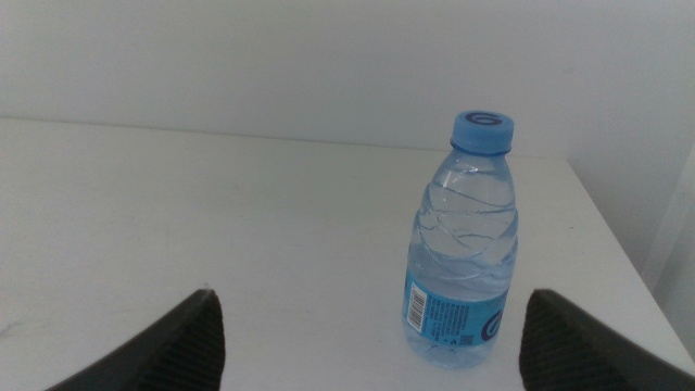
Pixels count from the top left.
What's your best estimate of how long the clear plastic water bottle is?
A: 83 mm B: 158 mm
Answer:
B
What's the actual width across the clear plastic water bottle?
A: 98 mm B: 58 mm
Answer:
B
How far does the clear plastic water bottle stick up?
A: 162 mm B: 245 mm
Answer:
A
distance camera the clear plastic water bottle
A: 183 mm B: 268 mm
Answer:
B
